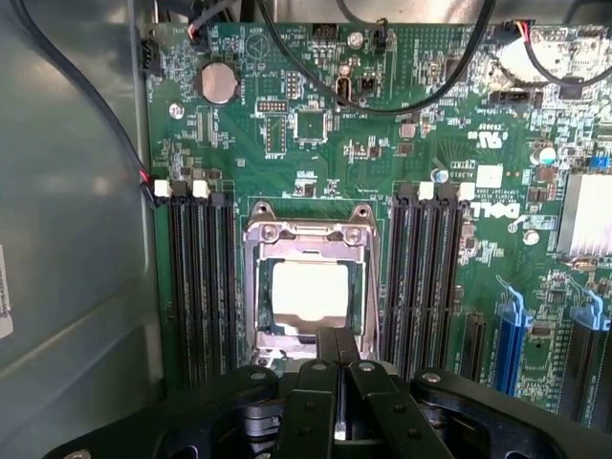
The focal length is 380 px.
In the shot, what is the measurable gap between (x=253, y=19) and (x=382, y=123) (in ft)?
0.30

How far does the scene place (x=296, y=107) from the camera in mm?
199

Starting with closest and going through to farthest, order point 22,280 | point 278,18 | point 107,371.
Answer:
point 22,280 < point 107,371 < point 278,18

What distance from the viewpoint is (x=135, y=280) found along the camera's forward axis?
0.667ft

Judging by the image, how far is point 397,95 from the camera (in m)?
0.19

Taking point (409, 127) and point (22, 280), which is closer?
point (22, 280)

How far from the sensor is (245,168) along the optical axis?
20.7 cm

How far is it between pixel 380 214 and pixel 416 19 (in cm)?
10.5

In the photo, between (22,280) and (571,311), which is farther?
(571,311)

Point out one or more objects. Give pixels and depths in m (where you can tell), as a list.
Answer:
- cpu (308,292): 0.211 m
- pale finned block (584,215): 0.190 m
- black cables (390,111)

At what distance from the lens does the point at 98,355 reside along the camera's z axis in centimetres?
17.2

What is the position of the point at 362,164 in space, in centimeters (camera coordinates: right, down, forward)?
(3.1, -3.7, 20.3)

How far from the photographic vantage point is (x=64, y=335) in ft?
0.49

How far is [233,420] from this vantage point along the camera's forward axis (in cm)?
9.4

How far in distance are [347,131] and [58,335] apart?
0.16m

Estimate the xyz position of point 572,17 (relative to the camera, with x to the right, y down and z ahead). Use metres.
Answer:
(0.140, -0.113, 0.195)

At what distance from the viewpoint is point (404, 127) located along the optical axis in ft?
0.64

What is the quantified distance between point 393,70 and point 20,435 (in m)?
0.22
